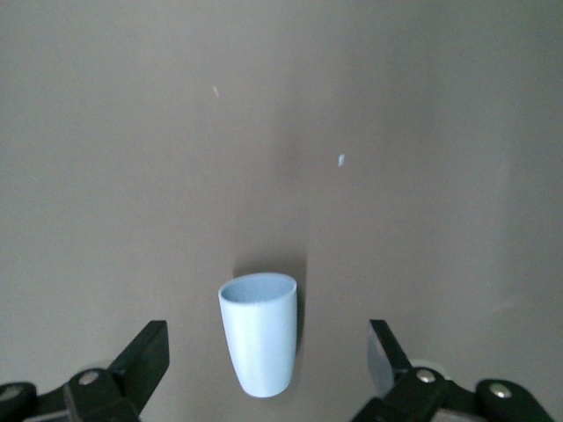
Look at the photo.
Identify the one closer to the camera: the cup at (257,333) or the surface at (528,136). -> the cup at (257,333)
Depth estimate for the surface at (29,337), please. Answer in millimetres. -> about 356 millimetres
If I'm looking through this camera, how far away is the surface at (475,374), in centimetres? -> about 40.4 centimetres
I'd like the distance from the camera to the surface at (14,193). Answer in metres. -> about 0.349 metres
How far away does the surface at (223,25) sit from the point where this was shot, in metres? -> about 0.361 metres
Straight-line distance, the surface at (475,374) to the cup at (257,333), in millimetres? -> about 281 millimetres
